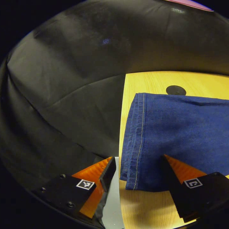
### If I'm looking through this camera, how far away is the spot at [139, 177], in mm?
104mm.

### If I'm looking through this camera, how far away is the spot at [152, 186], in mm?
91mm.

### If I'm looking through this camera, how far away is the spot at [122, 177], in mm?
115mm.

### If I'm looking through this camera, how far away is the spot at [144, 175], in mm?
104mm.

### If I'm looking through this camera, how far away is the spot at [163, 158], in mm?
112mm.

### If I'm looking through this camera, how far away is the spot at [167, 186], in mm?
84mm.

